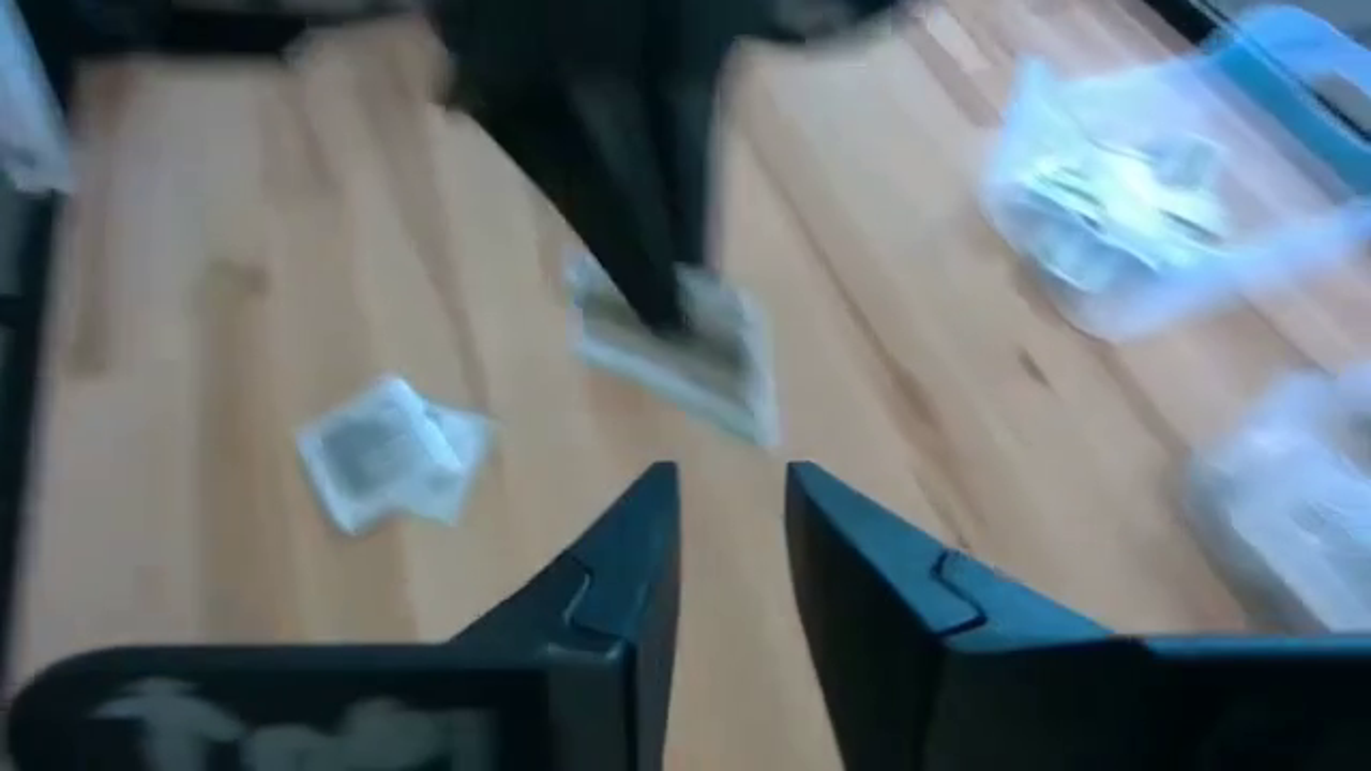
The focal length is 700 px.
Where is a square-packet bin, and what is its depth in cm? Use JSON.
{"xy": [1179, 178], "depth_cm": 40.5}
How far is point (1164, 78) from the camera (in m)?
0.40
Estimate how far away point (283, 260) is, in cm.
35.6
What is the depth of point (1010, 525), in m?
0.30
